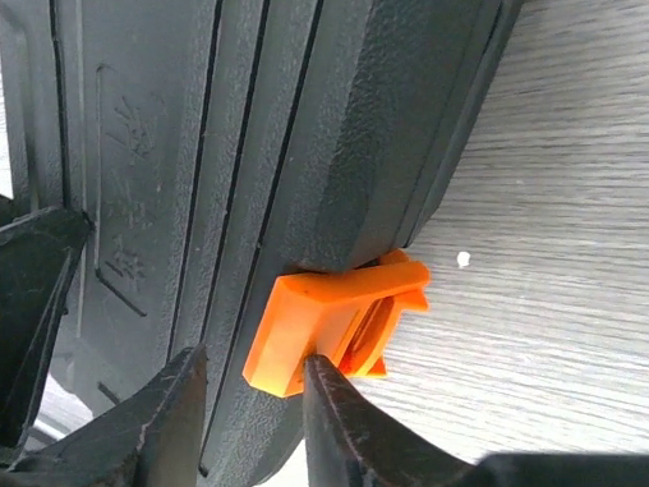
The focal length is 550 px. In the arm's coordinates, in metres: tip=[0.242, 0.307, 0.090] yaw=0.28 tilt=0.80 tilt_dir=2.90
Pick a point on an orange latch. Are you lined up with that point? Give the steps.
Orange latch: pixel (331, 317)
Where the gripper would land if lowered straight down: (249, 363)
Offset right in the picture: about 0.019 m
Offset up in the picture: about 0.019 m
Picture right, in the arm's axes = (cos(yaw), sin(yaw)) = (cos(0.28), sin(0.28)) = (0.961, 0.276)
Picture up, in the arm's axes = (-sin(yaw), cos(yaw)) = (-0.276, 0.961)
Move = offset right * picture right + offset up * picture up = 0.019 * (0.961, 0.276) + 0.019 * (-0.276, 0.961) = (0.013, 0.024) m
Target = tip + move = (0.242, 0.307) + (0.013, 0.024) = (0.255, 0.331) m
Length of the move = sqrt(0.013^2 + 0.024^2) = 0.027 m
Lined up (within 0.02 m)? 0.027 >= 0.02, so no
